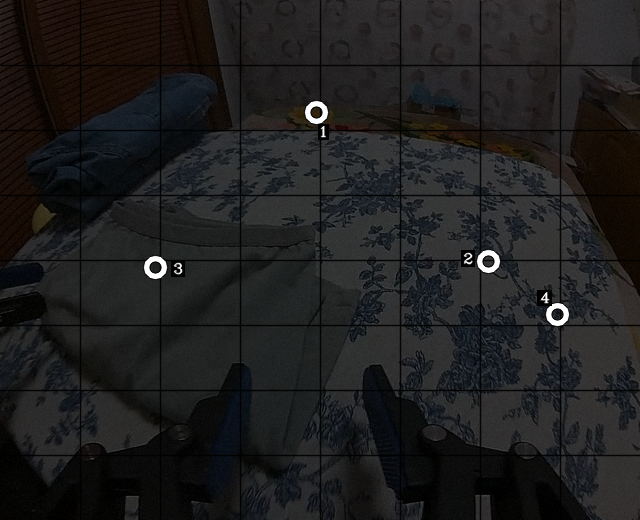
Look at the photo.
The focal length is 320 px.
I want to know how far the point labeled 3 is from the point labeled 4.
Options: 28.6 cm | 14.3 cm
28.6 cm
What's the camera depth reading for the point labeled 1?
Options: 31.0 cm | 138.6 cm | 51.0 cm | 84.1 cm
138.6 cm
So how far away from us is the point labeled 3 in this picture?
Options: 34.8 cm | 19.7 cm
19.7 cm
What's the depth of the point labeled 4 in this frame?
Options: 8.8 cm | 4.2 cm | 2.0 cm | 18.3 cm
18.3 cm
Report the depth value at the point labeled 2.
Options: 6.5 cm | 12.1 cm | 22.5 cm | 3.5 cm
22.5 cm
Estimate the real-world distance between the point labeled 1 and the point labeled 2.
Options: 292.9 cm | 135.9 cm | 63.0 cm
135.9 cm
